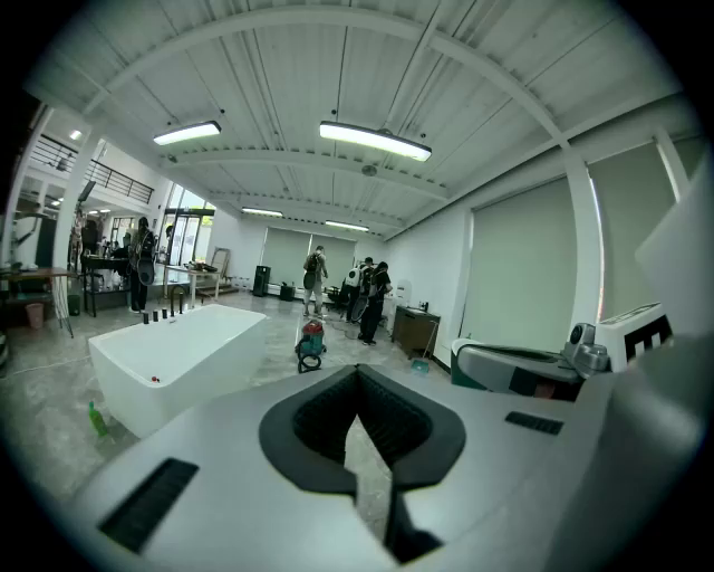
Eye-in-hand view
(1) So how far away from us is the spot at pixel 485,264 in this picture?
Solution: 217 centimeters
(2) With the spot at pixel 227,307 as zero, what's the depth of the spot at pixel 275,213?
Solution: 249 centimeters
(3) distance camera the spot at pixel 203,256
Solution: 494 centimeters
